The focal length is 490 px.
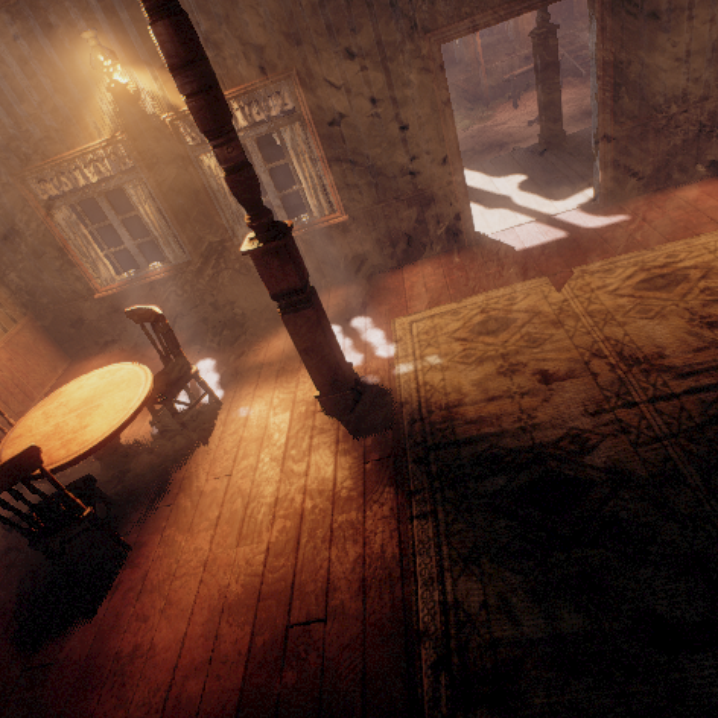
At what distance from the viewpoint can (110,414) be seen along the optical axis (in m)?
4.11

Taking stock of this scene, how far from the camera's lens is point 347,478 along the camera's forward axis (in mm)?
3771

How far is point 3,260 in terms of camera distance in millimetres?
6551

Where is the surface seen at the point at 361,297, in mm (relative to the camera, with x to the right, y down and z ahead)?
(38, -754, 6078)

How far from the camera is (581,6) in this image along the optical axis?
51.5 feet

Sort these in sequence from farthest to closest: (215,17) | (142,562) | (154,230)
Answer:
(154,230) → (215,17) → (142,562)

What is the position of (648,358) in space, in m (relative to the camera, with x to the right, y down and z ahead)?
(2.24, 0.00, 3.69)

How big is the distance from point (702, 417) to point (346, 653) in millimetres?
2698

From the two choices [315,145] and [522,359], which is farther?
[315,145]

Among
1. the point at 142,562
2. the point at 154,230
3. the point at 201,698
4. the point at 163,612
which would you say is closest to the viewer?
the point at 201,698

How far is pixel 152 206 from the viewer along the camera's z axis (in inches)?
238

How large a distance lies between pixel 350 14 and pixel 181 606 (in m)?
5.47

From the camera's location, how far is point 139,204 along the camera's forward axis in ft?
19.8

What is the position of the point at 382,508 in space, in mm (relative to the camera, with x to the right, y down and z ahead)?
(173, 1075, 3431)

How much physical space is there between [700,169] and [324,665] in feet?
21.2

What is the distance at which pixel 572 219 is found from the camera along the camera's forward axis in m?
5.91

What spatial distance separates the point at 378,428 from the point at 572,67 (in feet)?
51.6

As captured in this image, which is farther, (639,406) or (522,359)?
(522,359)

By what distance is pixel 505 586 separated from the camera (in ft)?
8.77

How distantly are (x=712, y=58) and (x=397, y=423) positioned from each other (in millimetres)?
5050

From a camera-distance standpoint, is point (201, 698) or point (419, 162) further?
point (419, 162)

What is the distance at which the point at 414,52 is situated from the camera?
511 centimetres

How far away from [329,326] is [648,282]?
2.96m
